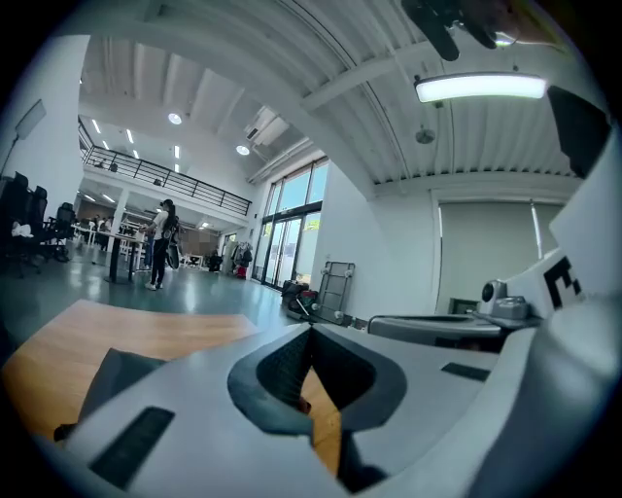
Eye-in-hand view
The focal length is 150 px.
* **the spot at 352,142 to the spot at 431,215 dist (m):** 1.59
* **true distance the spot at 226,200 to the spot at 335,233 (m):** 4.39
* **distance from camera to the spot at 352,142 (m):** 1.63
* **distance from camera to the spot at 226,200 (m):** 4.90
